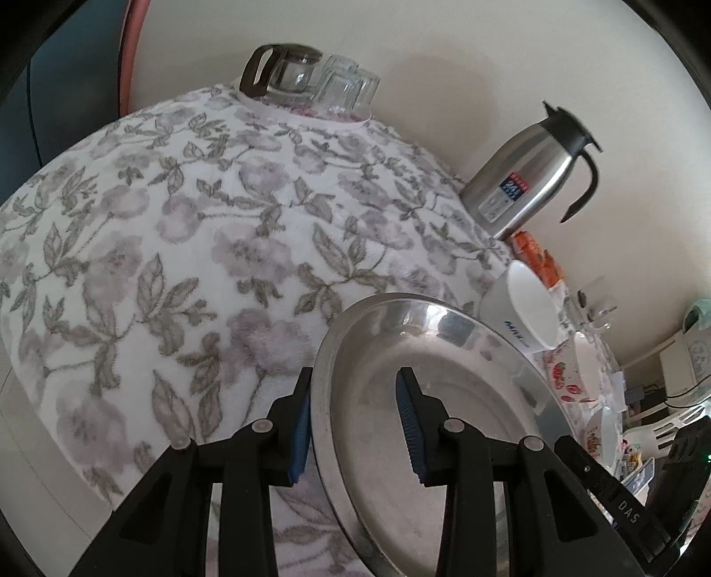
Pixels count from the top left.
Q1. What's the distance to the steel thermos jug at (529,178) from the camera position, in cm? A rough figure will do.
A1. 33 centimetres

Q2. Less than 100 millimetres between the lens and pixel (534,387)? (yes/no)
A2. no

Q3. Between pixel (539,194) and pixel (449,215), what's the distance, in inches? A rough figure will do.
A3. 7 inches

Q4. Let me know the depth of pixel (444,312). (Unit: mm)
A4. 202 millimetres

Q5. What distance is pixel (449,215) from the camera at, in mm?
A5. 393 millimetres

